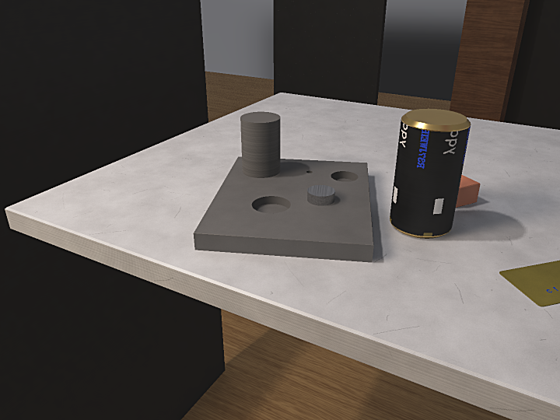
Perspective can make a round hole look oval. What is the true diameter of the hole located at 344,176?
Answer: 3 cm
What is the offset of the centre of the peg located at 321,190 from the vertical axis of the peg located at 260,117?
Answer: 11 cm
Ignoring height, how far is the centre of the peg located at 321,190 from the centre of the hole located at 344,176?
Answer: 8 cm
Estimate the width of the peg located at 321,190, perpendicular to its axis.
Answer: 3 cm
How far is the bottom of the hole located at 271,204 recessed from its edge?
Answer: 1 cm
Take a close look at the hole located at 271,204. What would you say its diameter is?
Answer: 4 cm
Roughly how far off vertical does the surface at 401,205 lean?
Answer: 0 deg
